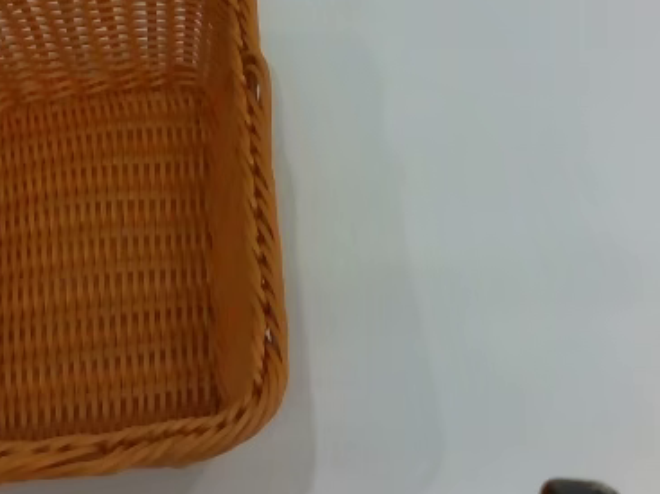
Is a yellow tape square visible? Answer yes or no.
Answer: no
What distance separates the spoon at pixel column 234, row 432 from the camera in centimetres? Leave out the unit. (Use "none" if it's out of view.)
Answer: none
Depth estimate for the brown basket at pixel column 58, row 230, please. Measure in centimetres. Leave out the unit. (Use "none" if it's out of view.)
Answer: 55.9
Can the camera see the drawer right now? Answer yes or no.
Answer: no
